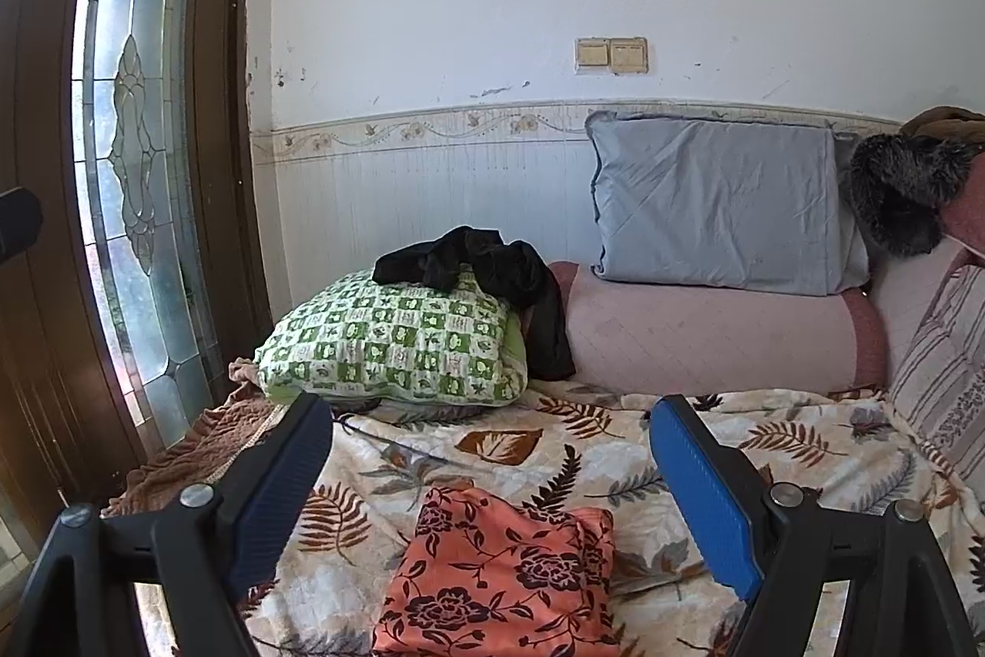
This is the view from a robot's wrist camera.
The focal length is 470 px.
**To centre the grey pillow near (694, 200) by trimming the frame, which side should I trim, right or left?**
left

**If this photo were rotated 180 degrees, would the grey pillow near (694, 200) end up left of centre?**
yes

